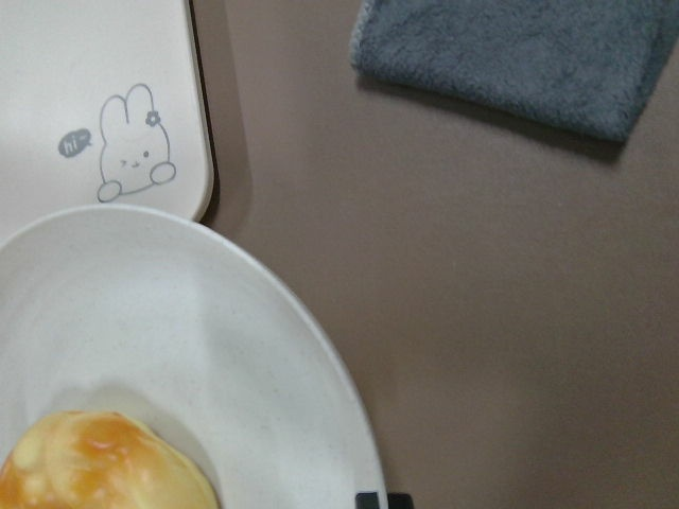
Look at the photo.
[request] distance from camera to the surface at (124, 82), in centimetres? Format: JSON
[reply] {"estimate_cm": 29.5}
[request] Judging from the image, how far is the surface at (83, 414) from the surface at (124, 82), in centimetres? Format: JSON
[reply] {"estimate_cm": 20.1}
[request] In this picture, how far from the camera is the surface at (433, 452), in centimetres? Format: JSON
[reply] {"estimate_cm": 21.8}
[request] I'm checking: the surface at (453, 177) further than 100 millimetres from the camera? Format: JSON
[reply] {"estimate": true}
